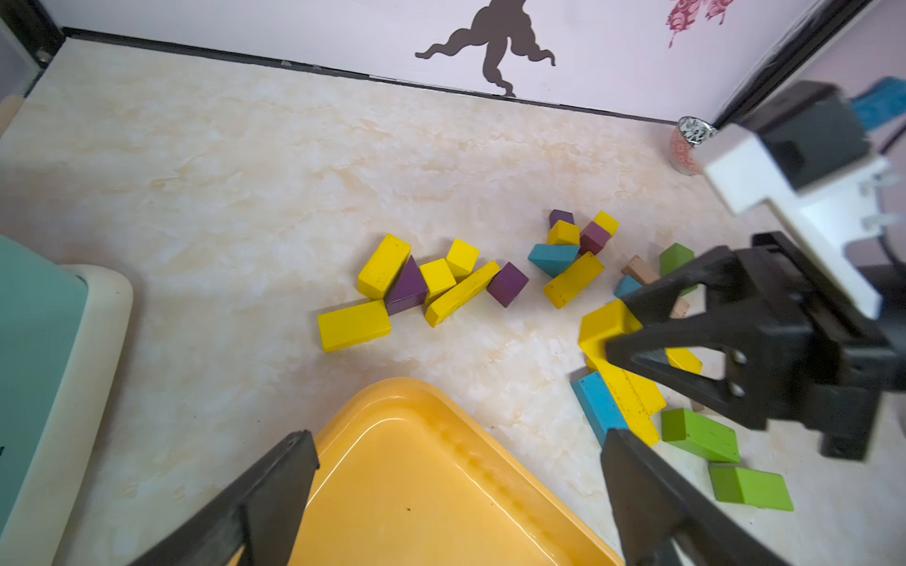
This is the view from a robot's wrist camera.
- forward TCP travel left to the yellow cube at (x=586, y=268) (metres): 0.29
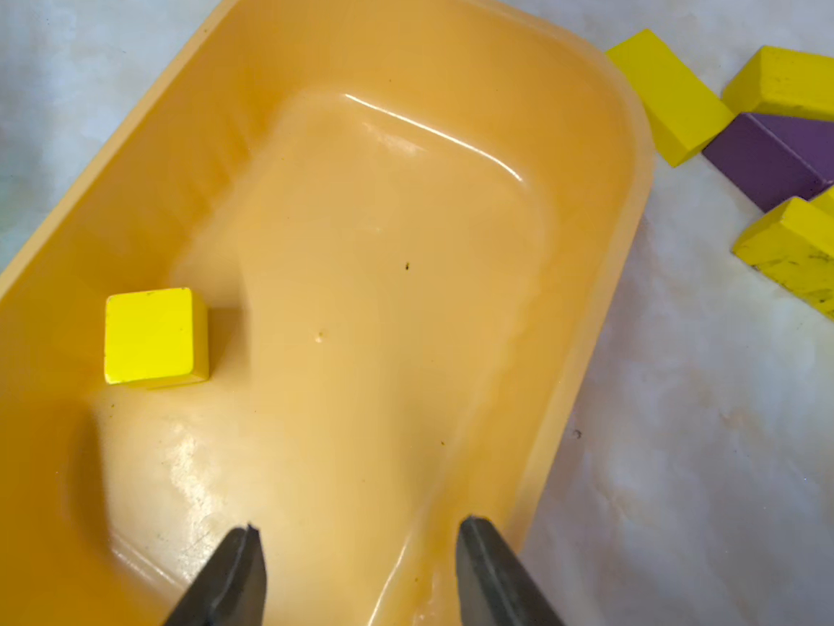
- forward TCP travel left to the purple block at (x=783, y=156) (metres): 0.14
